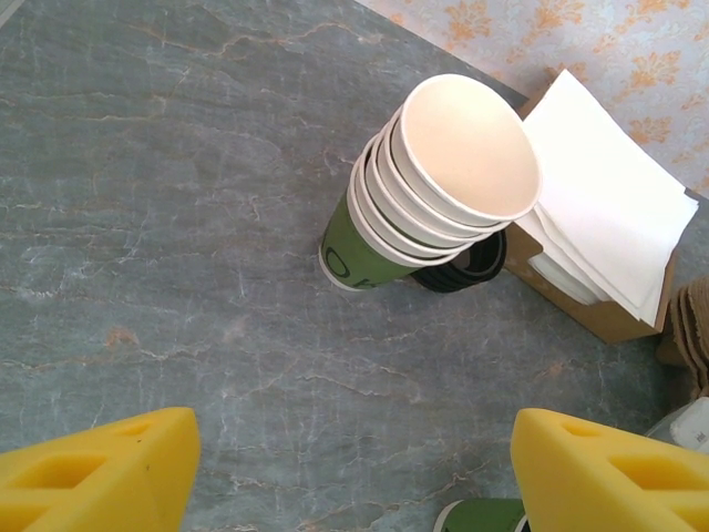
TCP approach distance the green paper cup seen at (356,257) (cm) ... 20.3
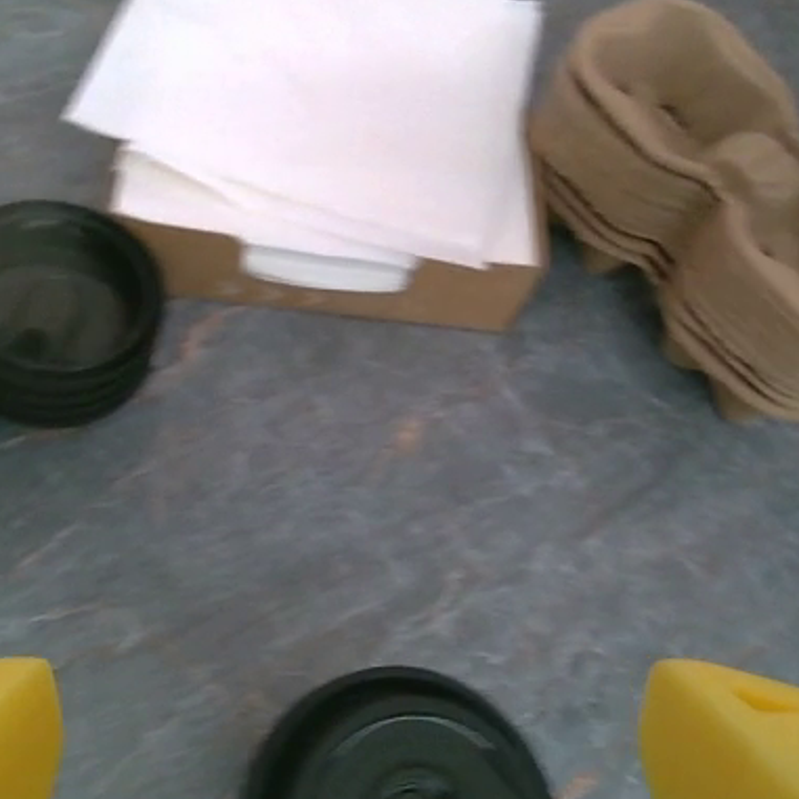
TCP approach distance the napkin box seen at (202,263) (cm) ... 30.4
